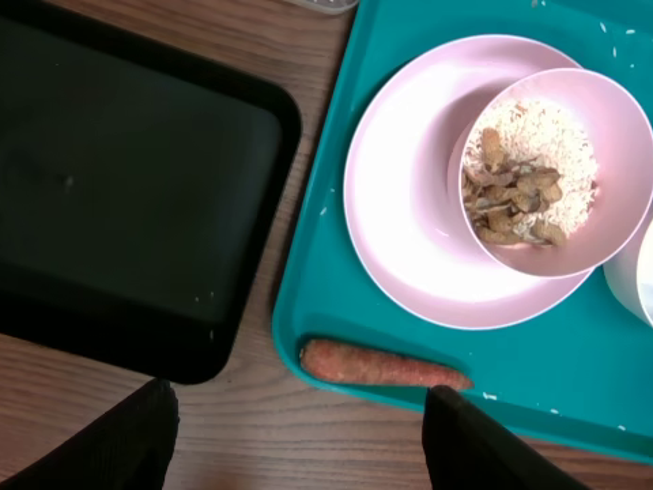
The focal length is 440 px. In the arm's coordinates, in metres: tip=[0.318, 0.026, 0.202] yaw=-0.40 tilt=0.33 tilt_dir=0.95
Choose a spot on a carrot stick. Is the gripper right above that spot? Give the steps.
Carrot stick: pixel (338, 362)
Going straight down, the gripper lands at: (278, 254)
Gap right in the image ≈ 0.039 m
Gap up in the image ≈ -0.067 m
Image right, in the arm's axes = (cos(yaw), sin(yaw)) = (cos(-0.40), sin(-0.40)) = (0.921, -0.389)
Image up, in the arm's axes = (-sin(yaw), cos(yaw)) = (0.389, 0.921)
Move = gap right * image right + gap up * image up = 0.039 * (0.921, -0.389) + (-0.067) * (0.389, 0.921) = (0.010, -0.077) m
Target = tip + move = (0.318, 0.026) + (0.010, -0.077) = (0.328, -0.051) m
Distance to move = sqrt(0.010^2 + (-0.077)^2) = 0.078 m
Lined up (within 0.02 m)? 0.078 >= 0.02, so no
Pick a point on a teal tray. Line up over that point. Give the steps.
Teal tray: pixel (597, 388)
Going straight down, the gripper lands at: (278, 254)
Gap right in the image ≈ 0.242 m
Gap up in the image ≈ -0.103 m
Image right, in the arm's axes = (cos(yaw), sin(yaw)) = (cos(-0.40), sin(-0.40)) = (0.921, -0.389)
Image up, in the arm's axes = (-sin(yaw), cos(yaw)) = (0.389, 0.921)
Move = gap right * image right + gap up * image up = 0.242 * (0.921, -0.389) + (-0.103) * (0.389, 0.921) = (0.183, -0.189) m
Target = tip + move = (0.318, 0.026) + (0.183, -0.189) = (0.501, -0.163) m
Distance to move = sqrt(0.183^2 + (-0.189)^2) = 0.263 m
Lined up before moving (within 0.02 m)? 0.263 >= 0.02, so no
